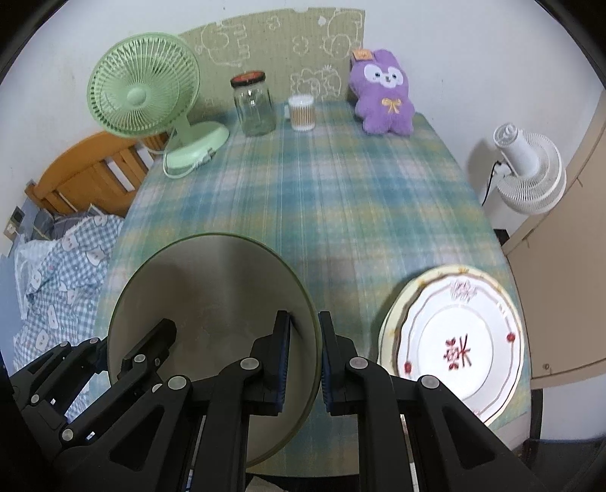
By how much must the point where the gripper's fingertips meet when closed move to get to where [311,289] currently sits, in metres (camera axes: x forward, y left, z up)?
(0.161, -0.010, -0.002)

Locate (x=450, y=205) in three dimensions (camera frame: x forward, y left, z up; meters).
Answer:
(0.337, -0.256, 0.092)

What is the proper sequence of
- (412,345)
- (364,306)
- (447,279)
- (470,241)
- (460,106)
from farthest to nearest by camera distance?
(460,106), (470,241), (364,306), (447,279), (412,345)

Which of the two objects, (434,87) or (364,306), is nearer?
(364,306)

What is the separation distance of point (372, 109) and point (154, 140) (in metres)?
0.59

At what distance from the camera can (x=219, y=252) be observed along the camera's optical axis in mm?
133

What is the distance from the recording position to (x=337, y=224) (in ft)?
1.09

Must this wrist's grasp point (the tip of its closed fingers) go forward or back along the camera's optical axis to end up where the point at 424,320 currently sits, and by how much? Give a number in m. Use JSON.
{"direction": "forward", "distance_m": 0.089}

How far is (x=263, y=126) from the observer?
440 millimetres

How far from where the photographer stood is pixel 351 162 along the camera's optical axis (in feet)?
1.29

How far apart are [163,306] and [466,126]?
0.85 meters

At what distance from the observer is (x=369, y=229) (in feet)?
1.07

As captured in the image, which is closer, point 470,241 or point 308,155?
point 470,241

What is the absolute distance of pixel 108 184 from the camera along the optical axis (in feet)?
2.06

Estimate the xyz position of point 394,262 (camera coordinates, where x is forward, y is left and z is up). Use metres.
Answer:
(0.298, -0.124, -0.004)

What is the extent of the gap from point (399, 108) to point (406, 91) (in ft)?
0.20

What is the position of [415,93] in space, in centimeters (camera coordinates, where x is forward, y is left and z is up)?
(45.4, -30.5, 44.5)

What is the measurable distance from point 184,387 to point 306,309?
0.198ft

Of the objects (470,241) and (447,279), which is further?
(470,241)

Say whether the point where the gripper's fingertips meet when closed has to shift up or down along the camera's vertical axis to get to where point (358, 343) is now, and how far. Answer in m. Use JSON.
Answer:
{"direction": "down", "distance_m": 0.062}

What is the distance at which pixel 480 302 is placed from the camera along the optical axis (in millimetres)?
219

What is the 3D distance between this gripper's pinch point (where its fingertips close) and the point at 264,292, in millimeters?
29

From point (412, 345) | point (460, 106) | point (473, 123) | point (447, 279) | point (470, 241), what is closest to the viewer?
point (412, 345)

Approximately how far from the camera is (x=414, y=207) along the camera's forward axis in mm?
338

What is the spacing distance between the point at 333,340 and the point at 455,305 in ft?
0.72

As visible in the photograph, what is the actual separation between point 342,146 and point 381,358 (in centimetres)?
38.6

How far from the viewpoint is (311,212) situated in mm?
346
